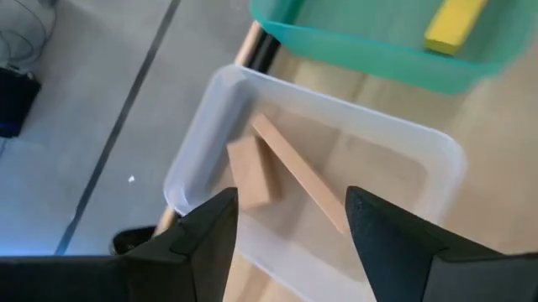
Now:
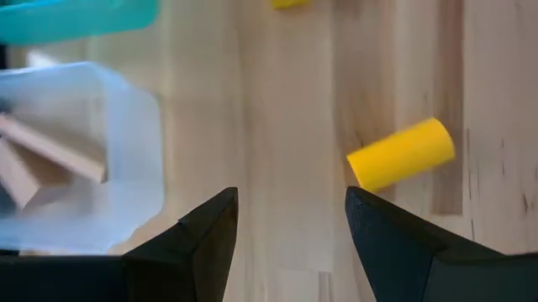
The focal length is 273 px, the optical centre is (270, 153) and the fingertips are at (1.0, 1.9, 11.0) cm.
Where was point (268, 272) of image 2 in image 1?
out of view
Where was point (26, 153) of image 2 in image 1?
[266, 159]
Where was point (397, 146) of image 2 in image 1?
out of view
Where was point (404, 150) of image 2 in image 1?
out of view
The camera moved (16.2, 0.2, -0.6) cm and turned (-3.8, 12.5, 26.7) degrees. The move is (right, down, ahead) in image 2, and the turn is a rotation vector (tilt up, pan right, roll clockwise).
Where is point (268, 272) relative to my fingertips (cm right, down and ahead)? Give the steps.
In image 1: out of view, so can't triangulate
Depth ≈ 21.9 cm
Right of the camera = (x - centre x) × depth / focal length = (268 - 270) × 21.9 / 273 = -0.2 cm
Down from the camera = (y - centre y) × depth / focal length = (272 - 153) × 21.9 / 273 = 9.5 cm
From the fingertips = (right, down, depth) - fingertips = (-0.2, 9.5, 21.9) - (1.0, 1.9, 11.0) = (-1.2, 7.6, 10.9) cm
Is that point where the fingertips would close? no
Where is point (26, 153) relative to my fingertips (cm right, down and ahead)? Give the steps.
In image 1: (266, 159)
Lens distortion: small
Without the rotation = (266, 159) rotated by (3.8, -12.5, -26.7) degrees = (206, 157)
Shift in x = 206 - 26 = 180 px
Pixels from centre = 206 - 270 = -64 px
Depth = (focal length × move right - pixels from centre × move ahead) / shift = (273 × 16.2 - (-64) × (-0.6)) / 180 = (4422.6 - 38.4) / 180 = 4384.2 / 180 = 24.4 cm
Right of the camera ≈ -22.2 cm
Down from the camera ≈ 0.0 cm
From the fingertips = (right, down, depth) - fingertips = (-22.2, 0.0, 24.4) - (1.0, 1.9, 11.0) = (-23.2, -1.9, 13.4) cm
Is that point where the fingertips would close? no
